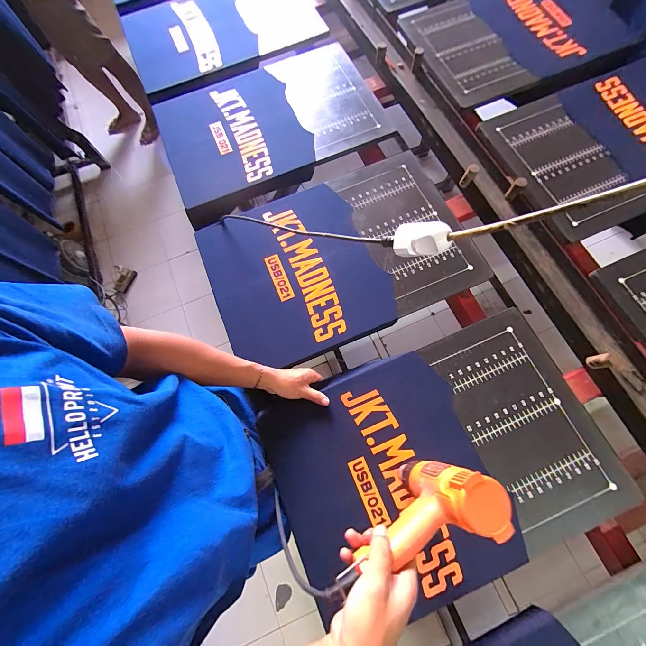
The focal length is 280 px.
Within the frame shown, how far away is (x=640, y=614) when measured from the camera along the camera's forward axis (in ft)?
1.526

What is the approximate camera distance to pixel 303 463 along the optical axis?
0.548 meters

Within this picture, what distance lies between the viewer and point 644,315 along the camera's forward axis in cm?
60.8

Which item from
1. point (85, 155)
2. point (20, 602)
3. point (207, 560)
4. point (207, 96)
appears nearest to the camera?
point (20, 602)

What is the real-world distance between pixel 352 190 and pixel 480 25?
0.795 metres

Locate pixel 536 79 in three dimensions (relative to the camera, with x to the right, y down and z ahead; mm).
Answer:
(635, -725, 843)

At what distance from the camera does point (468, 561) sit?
19.76 inches

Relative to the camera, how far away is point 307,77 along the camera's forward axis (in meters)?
0.924

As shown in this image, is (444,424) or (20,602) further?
(444,424)

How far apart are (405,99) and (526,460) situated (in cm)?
110.2

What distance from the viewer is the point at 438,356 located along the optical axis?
0.589 m

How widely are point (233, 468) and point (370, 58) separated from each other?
1.563 m

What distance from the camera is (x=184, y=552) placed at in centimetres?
25.4

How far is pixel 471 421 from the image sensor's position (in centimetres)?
55.4

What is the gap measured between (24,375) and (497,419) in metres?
0.674

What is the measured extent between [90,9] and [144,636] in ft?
8.871

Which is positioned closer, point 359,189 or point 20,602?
point 20,602

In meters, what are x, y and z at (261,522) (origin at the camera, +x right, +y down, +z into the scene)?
(-0.097, 0.316, 0.447)

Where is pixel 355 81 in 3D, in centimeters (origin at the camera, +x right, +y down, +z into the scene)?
(10.0, -75.5, 88.6)

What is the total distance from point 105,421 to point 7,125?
65.95 inches

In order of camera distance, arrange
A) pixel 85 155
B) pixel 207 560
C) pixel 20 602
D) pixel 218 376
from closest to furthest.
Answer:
1. pixel 20 602
2. pixel 207 560
3. pixel 218 376
4. pixel 85 155

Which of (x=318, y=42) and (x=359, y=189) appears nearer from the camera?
(x=359, y=189)

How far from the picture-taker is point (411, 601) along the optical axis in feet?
0.939
